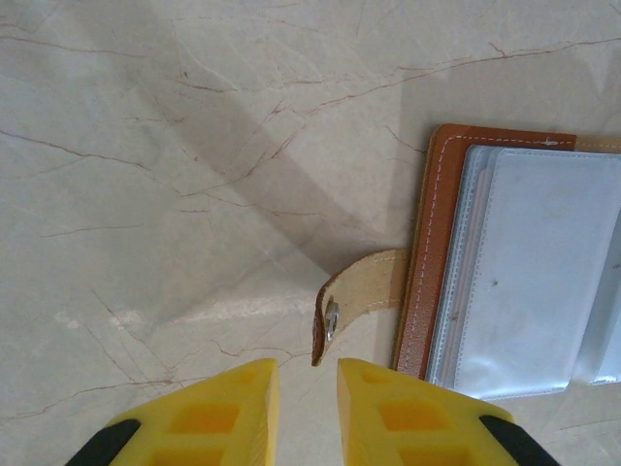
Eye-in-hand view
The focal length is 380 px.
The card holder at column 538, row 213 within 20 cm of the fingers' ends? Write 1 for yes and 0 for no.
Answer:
1
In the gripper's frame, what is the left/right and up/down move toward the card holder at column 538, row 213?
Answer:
right 7.8 cm, up 2.3 cm
